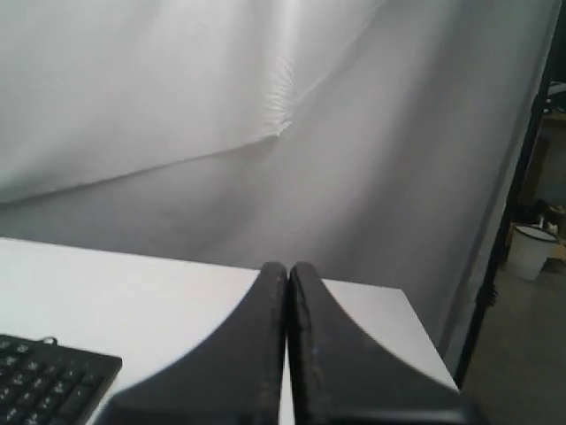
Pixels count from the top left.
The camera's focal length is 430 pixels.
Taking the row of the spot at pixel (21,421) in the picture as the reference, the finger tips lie above it.
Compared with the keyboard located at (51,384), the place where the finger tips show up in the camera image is higher.
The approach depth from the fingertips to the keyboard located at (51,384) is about 22 cm.
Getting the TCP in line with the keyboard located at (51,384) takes 21 cm to the left and 23 cm down.
